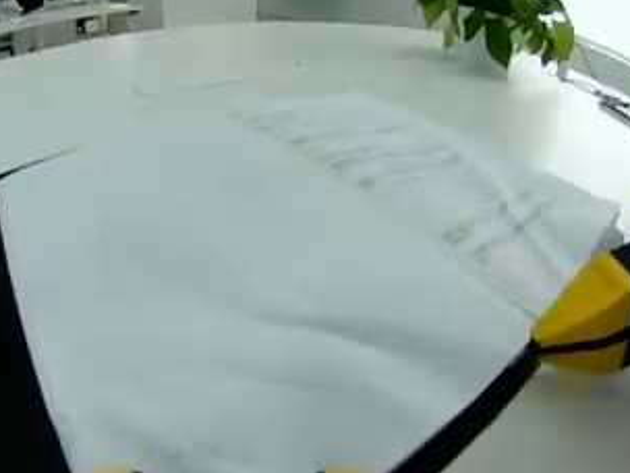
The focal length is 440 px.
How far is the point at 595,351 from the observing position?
0.147 m

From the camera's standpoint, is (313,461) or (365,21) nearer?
(313,461)

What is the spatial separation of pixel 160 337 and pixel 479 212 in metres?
0.199

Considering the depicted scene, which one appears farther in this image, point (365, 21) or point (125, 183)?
point (365, 21)

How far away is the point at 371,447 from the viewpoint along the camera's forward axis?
0.421ft

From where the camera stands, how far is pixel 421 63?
768 millimetres

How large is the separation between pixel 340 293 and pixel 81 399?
112mm

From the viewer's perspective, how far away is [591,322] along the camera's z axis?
0.473 feet

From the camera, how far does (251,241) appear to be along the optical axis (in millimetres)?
212

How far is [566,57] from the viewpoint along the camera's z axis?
2.730 ft

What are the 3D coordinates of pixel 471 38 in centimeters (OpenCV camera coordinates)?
(33.4, -40.2, 78.9)

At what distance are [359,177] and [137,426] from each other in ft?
0.657

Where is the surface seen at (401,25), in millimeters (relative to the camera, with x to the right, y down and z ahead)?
(633, -1420, 2690)

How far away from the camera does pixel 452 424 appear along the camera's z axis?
0.477ft

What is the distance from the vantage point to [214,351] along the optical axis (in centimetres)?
15.4

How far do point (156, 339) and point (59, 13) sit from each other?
2.762 metres

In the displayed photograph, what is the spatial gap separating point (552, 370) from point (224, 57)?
24.33 inches

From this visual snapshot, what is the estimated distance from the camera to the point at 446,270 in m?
0.206

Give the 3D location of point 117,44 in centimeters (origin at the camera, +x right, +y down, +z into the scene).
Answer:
(-37.9, -40.0, 75.6)

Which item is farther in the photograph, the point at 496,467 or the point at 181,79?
the point at 181,79

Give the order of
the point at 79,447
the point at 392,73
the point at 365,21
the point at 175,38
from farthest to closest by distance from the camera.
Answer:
the point at 365,21 > the point at 175,38 > the point at 392,73 > the point at 79,447

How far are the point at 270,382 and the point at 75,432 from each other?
0.229 feet

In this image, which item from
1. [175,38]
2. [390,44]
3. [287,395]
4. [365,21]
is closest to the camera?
[287,395]
